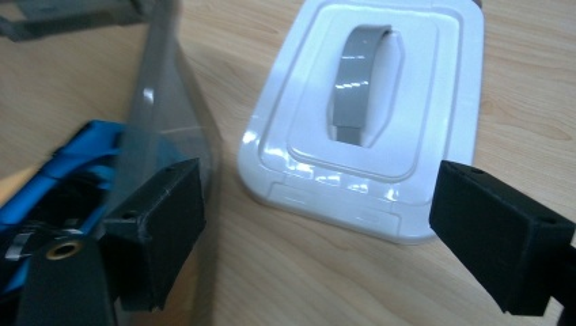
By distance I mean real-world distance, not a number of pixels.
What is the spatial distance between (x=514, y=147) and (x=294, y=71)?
18.5 cm

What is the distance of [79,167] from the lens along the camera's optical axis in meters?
0.138

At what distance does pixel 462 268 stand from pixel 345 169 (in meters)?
0.098

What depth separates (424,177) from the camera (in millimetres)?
207

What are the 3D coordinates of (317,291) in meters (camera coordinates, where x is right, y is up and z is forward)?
(0.020, -0.085, 0.194)

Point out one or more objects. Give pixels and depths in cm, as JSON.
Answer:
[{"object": "lid", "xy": [381, 116], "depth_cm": 23.2}, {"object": "container wall", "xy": [160, 102], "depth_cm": 12.6}]

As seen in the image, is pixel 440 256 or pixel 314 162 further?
pixel 314 162

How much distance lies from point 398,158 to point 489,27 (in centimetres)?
16.4

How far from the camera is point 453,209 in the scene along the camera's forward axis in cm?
8.8

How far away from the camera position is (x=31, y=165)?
27.6 centimetres

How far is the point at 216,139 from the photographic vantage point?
25.3 cm

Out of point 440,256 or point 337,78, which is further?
point 337,78

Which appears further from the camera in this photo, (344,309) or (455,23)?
(455,23)

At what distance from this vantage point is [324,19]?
0.966ft

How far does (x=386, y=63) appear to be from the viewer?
0.253m

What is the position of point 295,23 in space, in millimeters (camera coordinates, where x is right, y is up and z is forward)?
(8, 137, 291)

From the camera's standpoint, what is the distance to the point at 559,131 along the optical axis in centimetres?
21.5

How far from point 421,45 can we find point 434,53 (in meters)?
0.013
